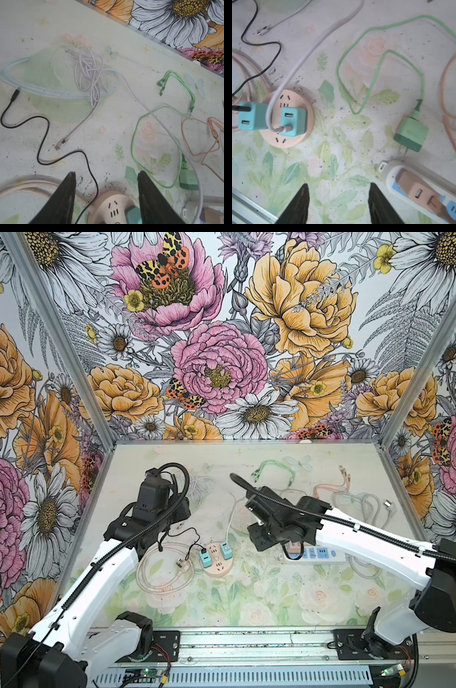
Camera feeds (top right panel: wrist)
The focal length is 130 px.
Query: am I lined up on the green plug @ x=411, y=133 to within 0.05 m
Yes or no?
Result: no
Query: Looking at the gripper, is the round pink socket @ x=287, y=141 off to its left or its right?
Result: left
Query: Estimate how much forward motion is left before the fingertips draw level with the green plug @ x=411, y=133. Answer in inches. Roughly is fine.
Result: 5
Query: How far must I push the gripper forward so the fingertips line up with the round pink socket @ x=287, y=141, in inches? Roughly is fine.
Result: 5
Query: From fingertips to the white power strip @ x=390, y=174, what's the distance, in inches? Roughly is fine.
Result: 6
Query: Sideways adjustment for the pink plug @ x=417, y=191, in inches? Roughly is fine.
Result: 4 to the right
